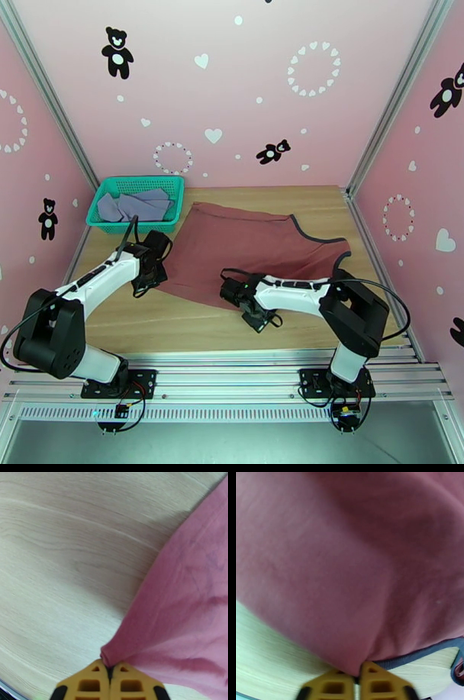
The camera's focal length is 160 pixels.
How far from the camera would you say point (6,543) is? 13.4 centimetres
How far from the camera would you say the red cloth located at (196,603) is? 13.6 centimetres
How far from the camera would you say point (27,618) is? 14.8 centimetres
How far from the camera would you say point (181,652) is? 14.4 centimetres
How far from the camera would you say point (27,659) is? 15.9 centimetres
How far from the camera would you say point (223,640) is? 14.1 centimetres
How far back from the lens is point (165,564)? 13.1 centimetres
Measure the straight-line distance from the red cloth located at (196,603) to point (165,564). 5.1 centimetres
